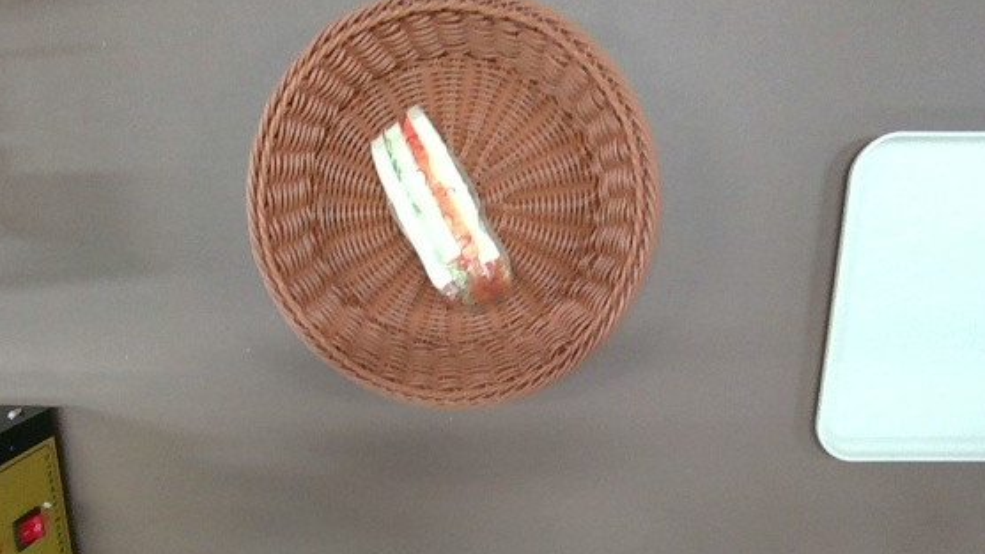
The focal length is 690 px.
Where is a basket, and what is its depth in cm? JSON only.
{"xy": [528, 103], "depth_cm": 51.1}
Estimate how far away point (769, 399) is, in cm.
57.7
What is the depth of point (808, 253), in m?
0.545
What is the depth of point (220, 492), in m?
0.606
